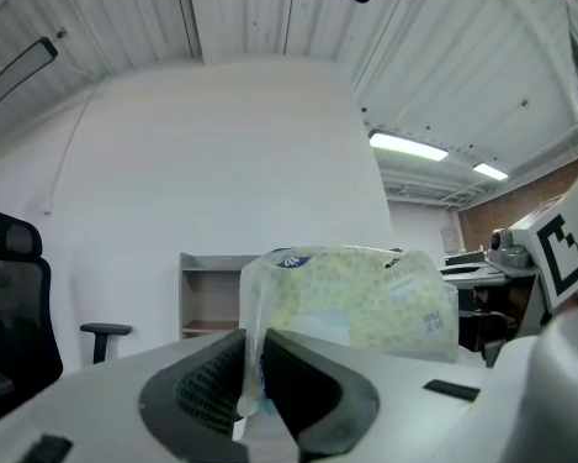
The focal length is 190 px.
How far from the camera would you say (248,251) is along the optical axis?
2.472ft

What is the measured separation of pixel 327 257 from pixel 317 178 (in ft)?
2.739

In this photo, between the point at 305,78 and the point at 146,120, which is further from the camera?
the point at 305,78

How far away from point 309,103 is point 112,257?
1383 millimetres

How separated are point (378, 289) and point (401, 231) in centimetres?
457.2

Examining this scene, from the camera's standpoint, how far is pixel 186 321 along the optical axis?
0.559 meters

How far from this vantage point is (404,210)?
4176 mm

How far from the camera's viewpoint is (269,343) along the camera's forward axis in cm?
9.1

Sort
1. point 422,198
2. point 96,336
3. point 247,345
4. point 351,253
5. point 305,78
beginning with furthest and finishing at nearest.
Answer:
1. point 422,198
2. point 305,78
3. point 96,336
4. point 351,253
5. point 247,345

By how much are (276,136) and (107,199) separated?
0.937 m

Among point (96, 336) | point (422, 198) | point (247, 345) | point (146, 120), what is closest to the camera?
point (247, 345)

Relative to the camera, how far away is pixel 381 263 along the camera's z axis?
146 millimetres

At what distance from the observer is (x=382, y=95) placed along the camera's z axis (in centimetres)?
164.8

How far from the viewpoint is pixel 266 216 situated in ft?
2.650

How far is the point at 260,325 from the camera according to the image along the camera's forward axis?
96 millimetres

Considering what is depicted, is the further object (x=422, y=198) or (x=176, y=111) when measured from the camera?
(x=422, y=198)

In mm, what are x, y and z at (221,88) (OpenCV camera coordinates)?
(-385, -912, 961)

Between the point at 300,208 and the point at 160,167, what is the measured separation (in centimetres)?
71.1

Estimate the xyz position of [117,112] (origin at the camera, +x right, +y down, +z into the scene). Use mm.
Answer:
(-1059, -806, 778)

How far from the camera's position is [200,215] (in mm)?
745

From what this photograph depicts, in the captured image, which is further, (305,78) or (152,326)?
(305,78)

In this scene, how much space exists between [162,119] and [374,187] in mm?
1243

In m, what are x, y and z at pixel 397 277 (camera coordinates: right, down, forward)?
(0.090, 0.036, 0.145)
